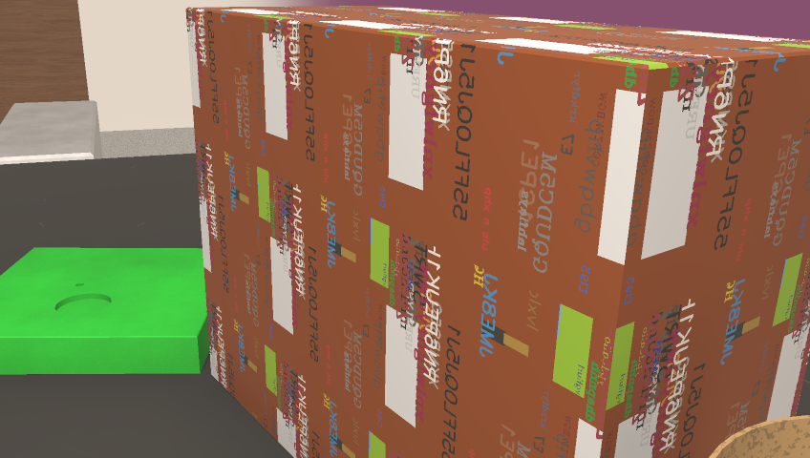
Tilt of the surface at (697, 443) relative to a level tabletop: 90°
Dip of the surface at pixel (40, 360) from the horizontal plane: 90°
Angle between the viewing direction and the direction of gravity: 71°
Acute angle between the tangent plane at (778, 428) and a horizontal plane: 88°
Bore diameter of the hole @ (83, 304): 1.1 inches
